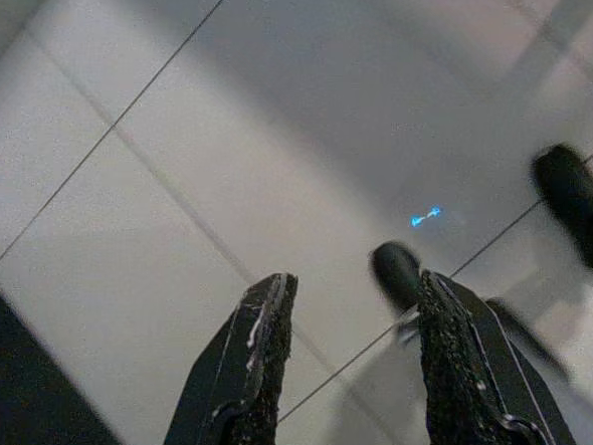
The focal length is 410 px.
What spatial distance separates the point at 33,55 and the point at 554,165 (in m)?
0.959

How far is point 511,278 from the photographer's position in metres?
0.593

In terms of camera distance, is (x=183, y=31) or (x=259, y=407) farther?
(x=183, y=31)

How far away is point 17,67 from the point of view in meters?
0.827

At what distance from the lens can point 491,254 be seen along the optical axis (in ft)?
1.956

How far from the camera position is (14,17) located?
0.827m

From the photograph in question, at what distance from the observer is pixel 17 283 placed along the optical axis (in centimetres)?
80.7

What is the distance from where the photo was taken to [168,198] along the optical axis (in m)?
0.702

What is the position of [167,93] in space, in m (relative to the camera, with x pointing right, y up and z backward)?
(-0.226, 0.225, -0.711)

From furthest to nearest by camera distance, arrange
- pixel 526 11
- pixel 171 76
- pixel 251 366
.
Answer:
pixel 171 76
pixel 526 11
pixel 251 366

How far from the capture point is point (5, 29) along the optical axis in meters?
0.830

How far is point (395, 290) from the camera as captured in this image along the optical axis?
61.9cm

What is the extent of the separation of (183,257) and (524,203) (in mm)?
537

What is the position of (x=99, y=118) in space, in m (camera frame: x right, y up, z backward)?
(-0.366, 0.194, -0.753)

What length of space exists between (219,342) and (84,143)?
0.793 m

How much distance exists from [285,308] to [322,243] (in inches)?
21.17

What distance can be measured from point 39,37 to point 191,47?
14.25 inches

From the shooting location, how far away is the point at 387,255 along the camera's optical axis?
620 millimetres

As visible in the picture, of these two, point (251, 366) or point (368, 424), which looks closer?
point (251, 366)

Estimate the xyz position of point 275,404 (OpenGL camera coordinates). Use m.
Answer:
(-0.005, -0.042, -0.095)

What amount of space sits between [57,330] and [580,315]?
34.85 inches

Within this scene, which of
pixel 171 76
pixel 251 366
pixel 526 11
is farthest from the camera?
pixel 171 76

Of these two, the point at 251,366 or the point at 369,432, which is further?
the point at 369,432
